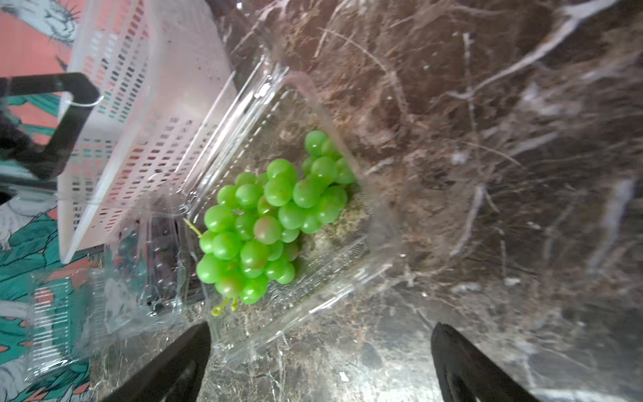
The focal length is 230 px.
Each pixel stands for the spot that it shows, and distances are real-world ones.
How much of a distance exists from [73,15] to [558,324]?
63.8 cm

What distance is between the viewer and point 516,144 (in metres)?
0.123

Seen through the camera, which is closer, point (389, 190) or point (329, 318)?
point (389, 190)

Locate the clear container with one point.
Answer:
[348,264]

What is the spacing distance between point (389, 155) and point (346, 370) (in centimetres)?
15.6

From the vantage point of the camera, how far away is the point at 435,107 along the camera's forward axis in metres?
0.148

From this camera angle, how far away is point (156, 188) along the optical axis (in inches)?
9.84

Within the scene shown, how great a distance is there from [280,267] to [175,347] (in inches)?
4.03

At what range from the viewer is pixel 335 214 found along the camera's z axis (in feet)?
0.518

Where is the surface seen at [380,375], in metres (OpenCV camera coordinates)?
(0.044, 0.111, 0.159)

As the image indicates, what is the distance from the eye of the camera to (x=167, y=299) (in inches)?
8.15

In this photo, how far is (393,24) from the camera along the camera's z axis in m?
0.166

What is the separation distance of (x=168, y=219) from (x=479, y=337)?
0.901 feet

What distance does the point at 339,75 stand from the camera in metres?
0.191

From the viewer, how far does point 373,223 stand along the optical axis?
0.551ft

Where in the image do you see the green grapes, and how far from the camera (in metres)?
[264, 216], 0.158 metres

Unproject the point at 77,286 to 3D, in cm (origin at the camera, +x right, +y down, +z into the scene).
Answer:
(-68.4, 21.2, 63.8)

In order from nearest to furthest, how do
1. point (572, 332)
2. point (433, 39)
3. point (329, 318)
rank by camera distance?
point (572, 332) → point (433, 39) → point (329, 318)

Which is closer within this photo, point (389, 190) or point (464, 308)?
point (464, 308)
